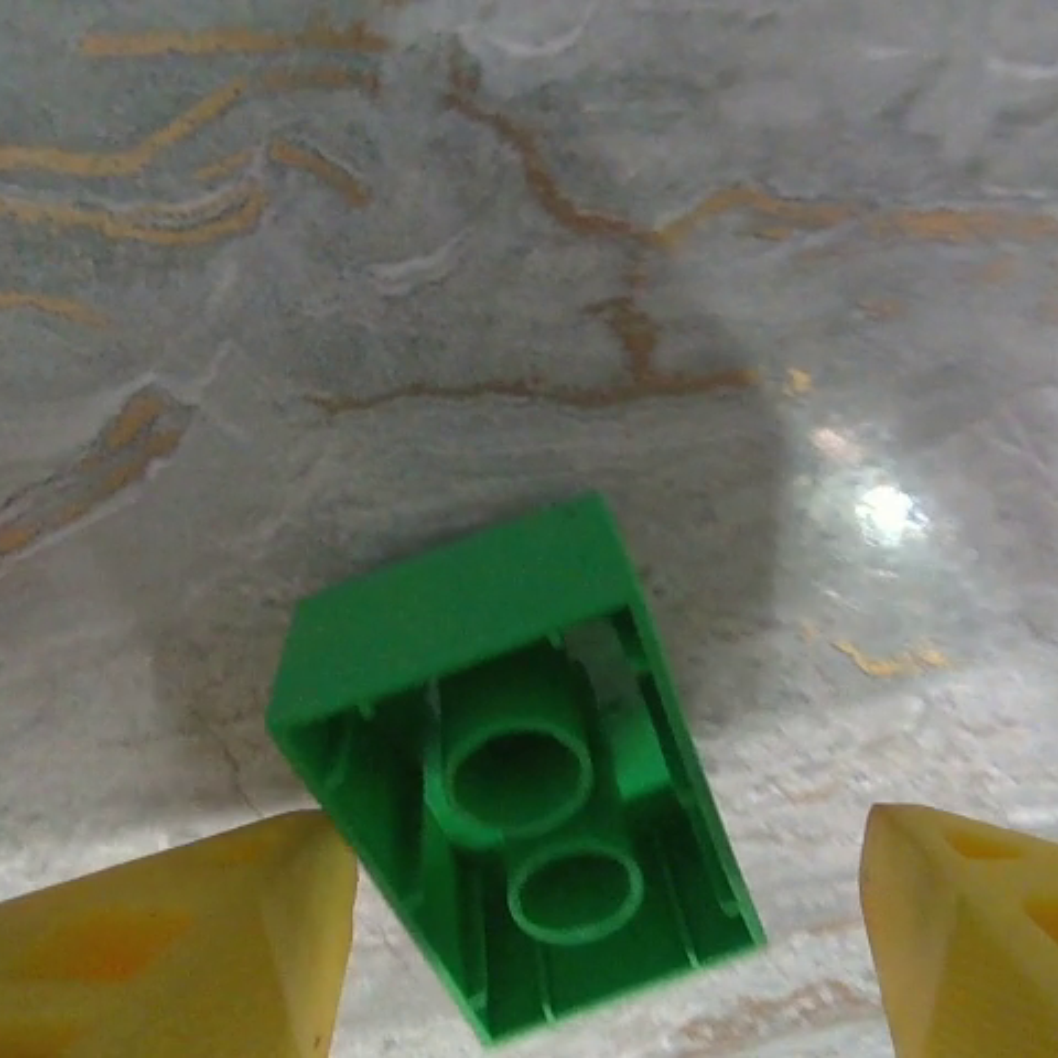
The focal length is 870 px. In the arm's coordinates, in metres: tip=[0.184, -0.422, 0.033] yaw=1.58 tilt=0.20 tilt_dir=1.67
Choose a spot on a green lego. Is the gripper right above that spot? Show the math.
Green lego: at (516, 759)
Where the gripper would land: (604, 855)
Offset right in the picture ≈ -0.010 m
Offset up in the picture ≈ 0.017 m
Picture right, in the arm's axes = (cos(yaw), sin(yaw)) = (cos(1.58), sin(1.58)) = (-0.009, 1.000)
Picture up, in the arm's axes = (-sin(yaw), cos(yaw)) = (-1.000, -0.009)
Move = offset right × picture right + offset up × picture up = -0.010 × (-0.009, 1.000) + 0.017 × (-1.000, -0.009) = (-0.017, -0.010) m
Target = tip + move = (0.184, -0.422) + (-0.017, -0.010) = (0.167, -0.432) m
Distance to move = √((-0.017)² + (-0.010)²) = 0.01972 m
Lined up (within 0.02 m)? 0.01972 < 0.02, so yes
